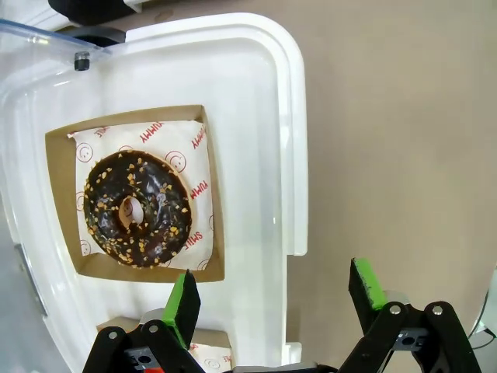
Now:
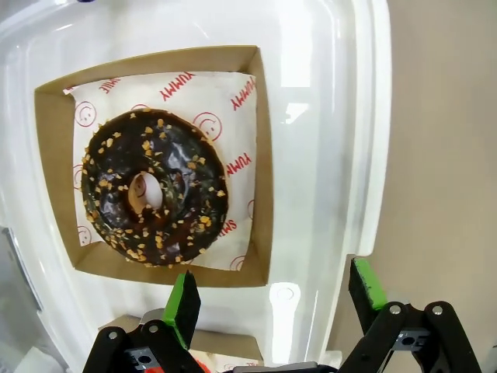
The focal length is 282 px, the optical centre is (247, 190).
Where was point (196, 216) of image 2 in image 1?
[167, 227]
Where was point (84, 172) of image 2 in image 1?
[85, 196]
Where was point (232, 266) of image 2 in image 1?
[199, 267]
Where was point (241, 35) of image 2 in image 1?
[196, 91]
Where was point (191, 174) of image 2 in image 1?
[162, 196]
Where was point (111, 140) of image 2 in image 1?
[105, 173]
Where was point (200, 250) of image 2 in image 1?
[172, 253]
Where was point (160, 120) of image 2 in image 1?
[139, 159]
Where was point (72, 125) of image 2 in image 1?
[74, 161]
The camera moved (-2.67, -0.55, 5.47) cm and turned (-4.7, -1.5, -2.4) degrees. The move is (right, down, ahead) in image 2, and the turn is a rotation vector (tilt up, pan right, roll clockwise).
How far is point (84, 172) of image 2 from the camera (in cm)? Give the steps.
In image 1: (85, 196)
Lens distortion: too large to triangulate
Depth ≈ 14.6 cm
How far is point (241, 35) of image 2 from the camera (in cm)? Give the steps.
In image 1: (196, 91)
Lens distortion: too large to triangulate
Depth ≈ 14.2 cm
